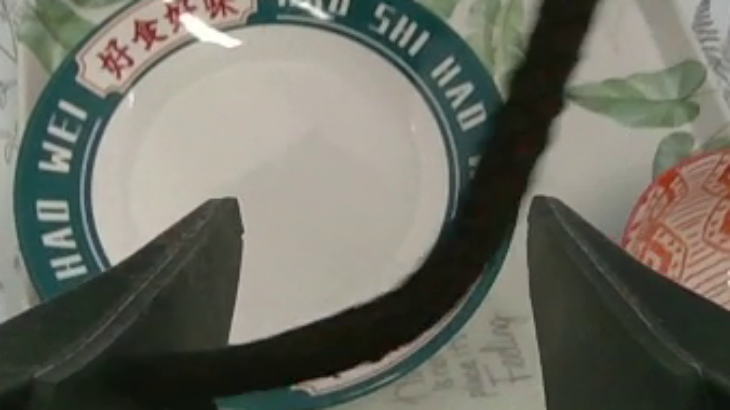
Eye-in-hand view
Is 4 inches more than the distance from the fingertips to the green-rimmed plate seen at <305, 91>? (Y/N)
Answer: N
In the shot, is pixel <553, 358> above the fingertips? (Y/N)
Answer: N
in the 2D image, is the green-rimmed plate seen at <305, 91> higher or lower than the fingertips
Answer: higher
